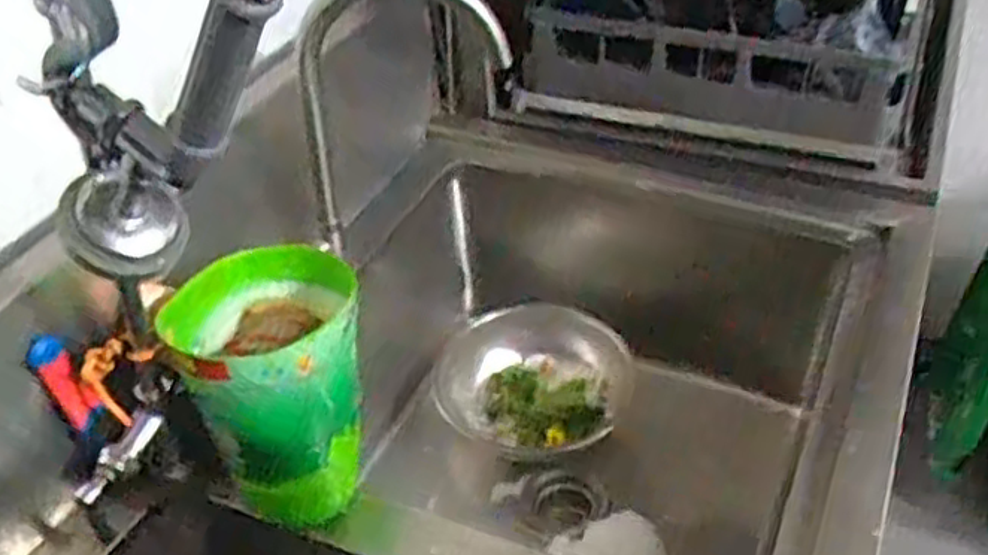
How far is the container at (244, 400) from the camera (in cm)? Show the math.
Endpoints: (276, 244), (276, 522)
True size ≈ 23.1 cm
Size in the image = 522 - 244 = 278 px
Focal length ≈ 890 px
Distance = focal length × true size / size in the image = 890 × 23.1 / 278 = 74.0 cm
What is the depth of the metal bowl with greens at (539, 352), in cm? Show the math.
Endpoints: (430, 381), (632, 381)
True size ≈ 26.6 cm
Size in the image = 632 - 430 = 202 px
Distance = focal length × true size / size in the image = 890 × 26.6 / 202 = 117.2 cm
